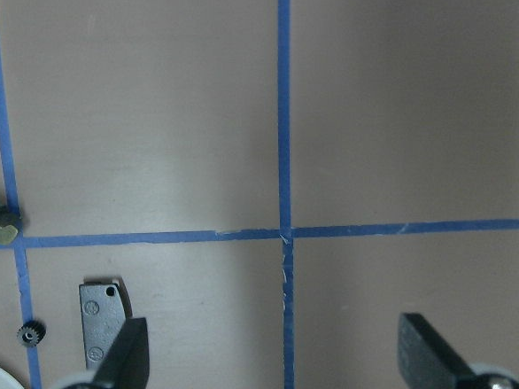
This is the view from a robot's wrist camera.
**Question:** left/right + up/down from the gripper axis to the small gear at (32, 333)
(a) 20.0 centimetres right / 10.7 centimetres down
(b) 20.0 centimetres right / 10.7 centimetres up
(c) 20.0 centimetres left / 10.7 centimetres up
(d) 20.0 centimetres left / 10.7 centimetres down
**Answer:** d

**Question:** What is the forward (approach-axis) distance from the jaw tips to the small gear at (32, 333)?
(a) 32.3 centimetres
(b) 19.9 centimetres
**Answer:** b

